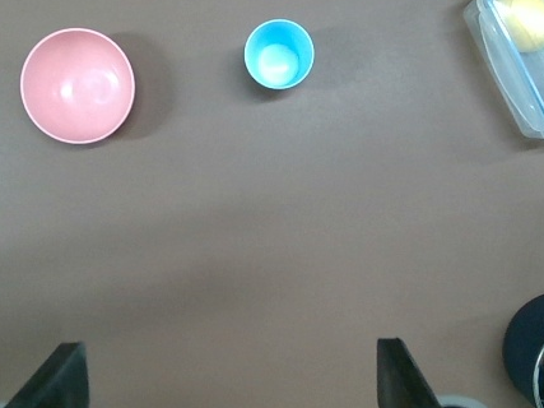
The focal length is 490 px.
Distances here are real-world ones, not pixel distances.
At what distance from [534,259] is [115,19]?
0.62 meters

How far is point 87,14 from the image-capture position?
1.975ft

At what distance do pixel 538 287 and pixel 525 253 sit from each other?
5.0 cm

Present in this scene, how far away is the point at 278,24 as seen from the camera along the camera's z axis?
56.0cm

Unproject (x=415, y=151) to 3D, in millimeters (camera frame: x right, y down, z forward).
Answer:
(184, -68, 628)

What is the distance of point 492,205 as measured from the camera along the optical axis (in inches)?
25.15

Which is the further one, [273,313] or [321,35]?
[273,313]

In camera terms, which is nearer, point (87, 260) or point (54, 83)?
point (54, 83)

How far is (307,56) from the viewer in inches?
22.33

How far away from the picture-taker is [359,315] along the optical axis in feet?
2.15

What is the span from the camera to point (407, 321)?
2.158 feet

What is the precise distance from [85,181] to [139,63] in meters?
0.17

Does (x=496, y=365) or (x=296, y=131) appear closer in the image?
(x=296, y=131)

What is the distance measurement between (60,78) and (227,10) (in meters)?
0.22

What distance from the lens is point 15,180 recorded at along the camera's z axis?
630 millimetres

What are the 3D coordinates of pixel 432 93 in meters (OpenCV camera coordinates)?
(0.204, -0.140, 0.619)

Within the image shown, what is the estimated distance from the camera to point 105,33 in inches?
23.83

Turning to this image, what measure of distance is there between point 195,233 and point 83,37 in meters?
0.28

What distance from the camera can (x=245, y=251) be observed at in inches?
25.35

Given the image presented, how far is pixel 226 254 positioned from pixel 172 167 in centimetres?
13.1

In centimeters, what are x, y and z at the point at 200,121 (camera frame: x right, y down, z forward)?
(-9.1, -10.5, 62.1)
